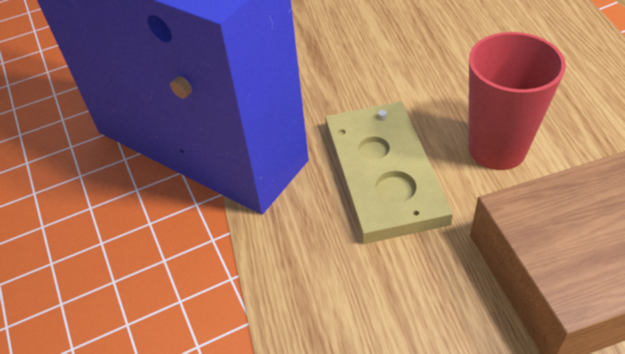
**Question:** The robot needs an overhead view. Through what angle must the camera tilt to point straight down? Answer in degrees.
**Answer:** 41

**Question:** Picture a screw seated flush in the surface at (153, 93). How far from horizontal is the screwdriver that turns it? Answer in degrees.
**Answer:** 0

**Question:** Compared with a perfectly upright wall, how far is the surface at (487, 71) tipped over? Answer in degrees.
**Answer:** 6

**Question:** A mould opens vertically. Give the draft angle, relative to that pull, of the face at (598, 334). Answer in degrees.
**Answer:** 0

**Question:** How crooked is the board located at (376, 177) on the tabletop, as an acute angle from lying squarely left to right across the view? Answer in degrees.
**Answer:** 78

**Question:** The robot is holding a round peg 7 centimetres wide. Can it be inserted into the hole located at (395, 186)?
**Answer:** Nope.

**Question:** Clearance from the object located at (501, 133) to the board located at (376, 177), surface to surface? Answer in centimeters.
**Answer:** 4

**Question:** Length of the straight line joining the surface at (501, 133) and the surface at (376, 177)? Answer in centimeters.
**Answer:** 11

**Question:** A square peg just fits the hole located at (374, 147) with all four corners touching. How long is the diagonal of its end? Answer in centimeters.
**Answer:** 3

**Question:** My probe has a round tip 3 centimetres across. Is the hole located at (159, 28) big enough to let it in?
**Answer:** Nope.

